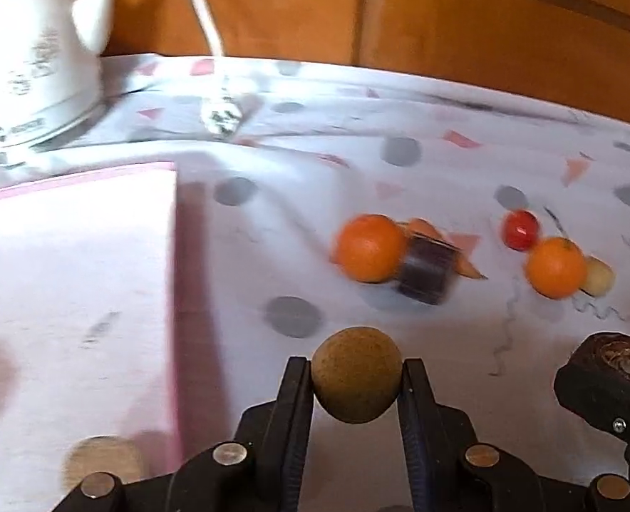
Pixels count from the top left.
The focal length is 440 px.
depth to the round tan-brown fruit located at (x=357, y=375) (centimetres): 11
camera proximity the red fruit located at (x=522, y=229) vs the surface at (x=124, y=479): surface at (x=124, y=479)
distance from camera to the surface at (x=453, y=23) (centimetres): 41
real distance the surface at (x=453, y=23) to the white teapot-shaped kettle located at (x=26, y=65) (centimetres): 43
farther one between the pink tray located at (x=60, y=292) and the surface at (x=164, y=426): pink tray located at (x=60, y=292)
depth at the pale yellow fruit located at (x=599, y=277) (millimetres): 243
